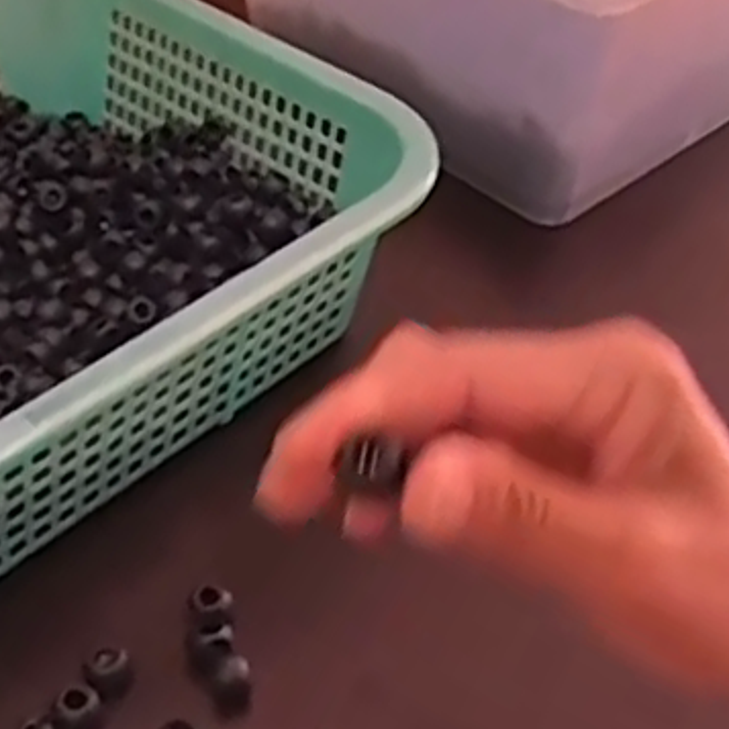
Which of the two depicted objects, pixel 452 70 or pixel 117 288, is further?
pixel 452 70

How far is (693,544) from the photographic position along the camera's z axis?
24.9 cm

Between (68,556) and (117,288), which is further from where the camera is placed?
(117,288)

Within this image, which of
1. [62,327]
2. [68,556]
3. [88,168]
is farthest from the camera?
[88,168]

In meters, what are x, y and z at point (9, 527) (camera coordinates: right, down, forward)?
(-0.123, 0.056, 0.408)

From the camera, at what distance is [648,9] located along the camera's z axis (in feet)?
1.662

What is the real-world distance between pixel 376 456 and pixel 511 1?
330 mm

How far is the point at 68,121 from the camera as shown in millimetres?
617

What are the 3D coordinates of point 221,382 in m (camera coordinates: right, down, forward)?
(-0.057, 0.007, 0.463)

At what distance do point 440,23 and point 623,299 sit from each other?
17.5 cm

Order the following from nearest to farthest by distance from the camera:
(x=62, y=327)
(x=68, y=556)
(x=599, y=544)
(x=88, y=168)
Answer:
(x=599, y=544) < (x=68, y=556) < (x=62, y=327) < (x=88, y=168)

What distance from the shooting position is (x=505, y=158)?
60.4cm

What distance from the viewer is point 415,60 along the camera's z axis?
0.604 m

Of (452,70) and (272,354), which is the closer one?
(272,354)

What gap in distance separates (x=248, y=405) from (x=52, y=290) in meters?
0.108

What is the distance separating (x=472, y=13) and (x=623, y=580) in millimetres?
361

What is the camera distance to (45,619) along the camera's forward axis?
448mm

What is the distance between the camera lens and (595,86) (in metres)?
0.545

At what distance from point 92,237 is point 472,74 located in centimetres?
20.3

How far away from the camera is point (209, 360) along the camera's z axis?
17.35 inches

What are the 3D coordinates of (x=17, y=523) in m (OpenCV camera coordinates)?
(-0.121, 0.055, 0.411)

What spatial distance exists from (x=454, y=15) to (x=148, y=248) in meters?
0.184

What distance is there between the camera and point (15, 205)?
53.4 cm
